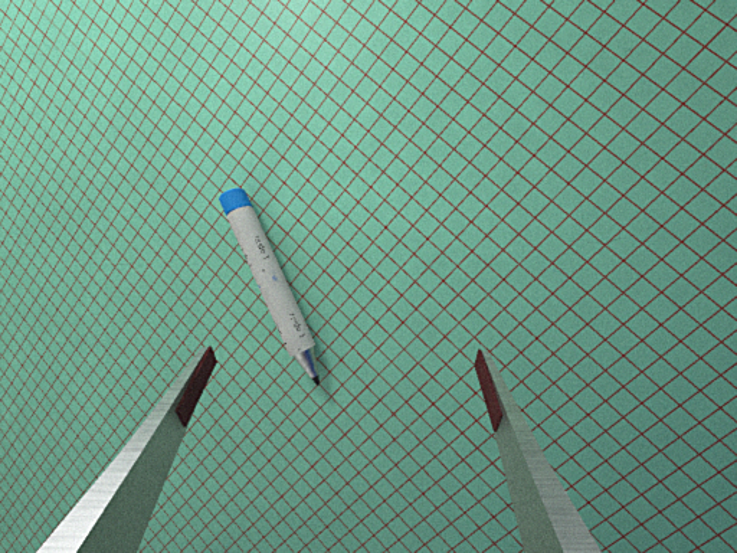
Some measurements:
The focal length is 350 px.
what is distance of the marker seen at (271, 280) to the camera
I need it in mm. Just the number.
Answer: 215
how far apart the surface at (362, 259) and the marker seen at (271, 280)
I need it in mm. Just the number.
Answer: 56
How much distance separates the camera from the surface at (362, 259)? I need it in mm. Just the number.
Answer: 215
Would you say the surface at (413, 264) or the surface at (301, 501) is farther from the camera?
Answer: surface at (301, 501)
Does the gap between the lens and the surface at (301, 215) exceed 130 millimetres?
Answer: yes
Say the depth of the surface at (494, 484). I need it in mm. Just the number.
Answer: 204
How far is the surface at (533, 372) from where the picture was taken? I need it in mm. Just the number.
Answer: 194
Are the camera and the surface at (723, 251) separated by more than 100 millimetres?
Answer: yes
